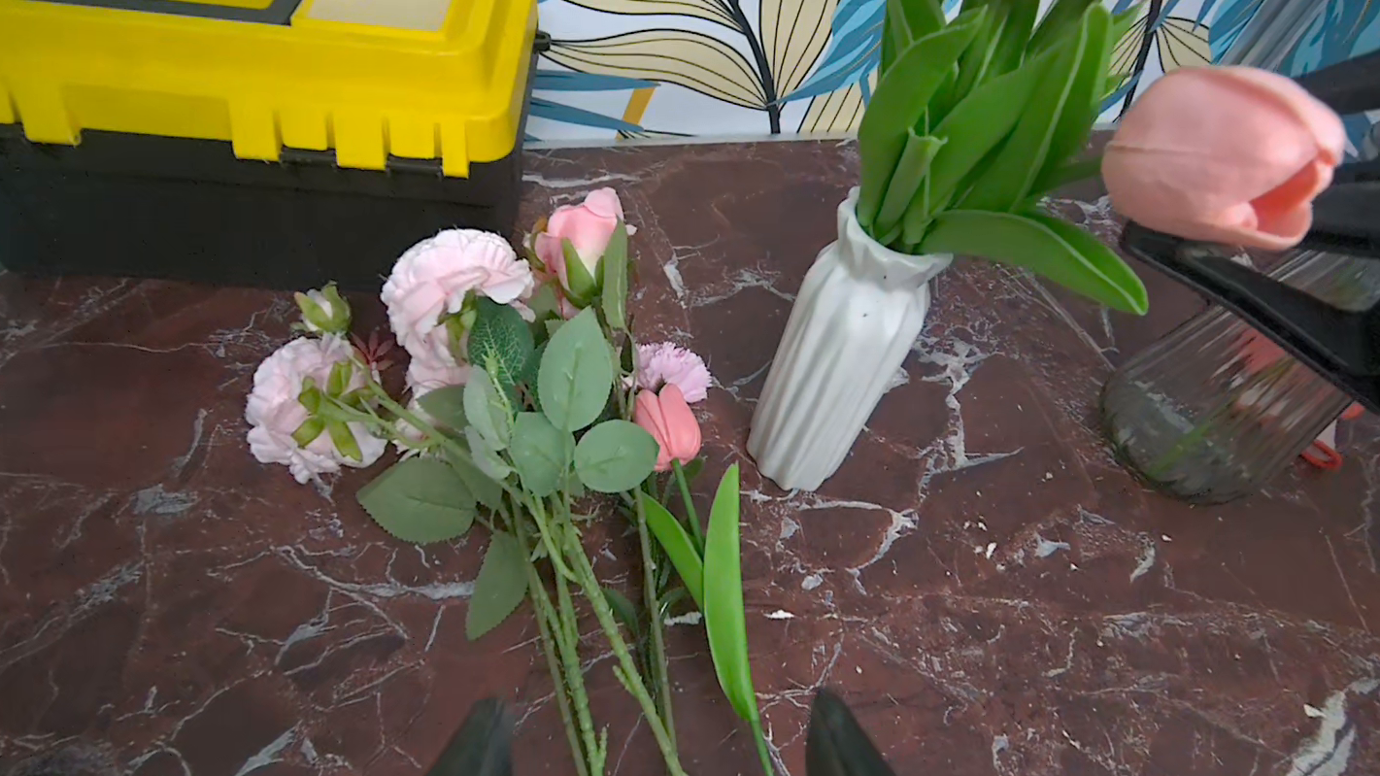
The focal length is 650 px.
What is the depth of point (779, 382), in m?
0.36
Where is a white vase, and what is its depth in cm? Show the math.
Position in the image: (859, 311)
Opposite edges: (787, 323), (894, 375)
Span in pixels = sqrt((894 - 787)^2 + (375 - 323)^2) = 119 px
True span: about 5.7 cm
Distance = focal length * true span / span in pixels = 650 * 5.7 / 119 = 31.1 cm
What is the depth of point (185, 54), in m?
0.32
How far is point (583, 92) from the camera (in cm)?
60.2
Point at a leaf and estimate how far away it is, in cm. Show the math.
Position in the image: (419, 501)
Opposite edges: (392, 466), (446, 539)
Span in pixels = sqrt((446 - 392)^2 + (539 - 466)^2) = 91 px
True span: about 4.9 cm
Distance = focal length * true span / span in pixels = 650 * 4.9 / 91 = 35.0 cm
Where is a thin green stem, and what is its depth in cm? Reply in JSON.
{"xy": [762, 744], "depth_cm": 31.5}
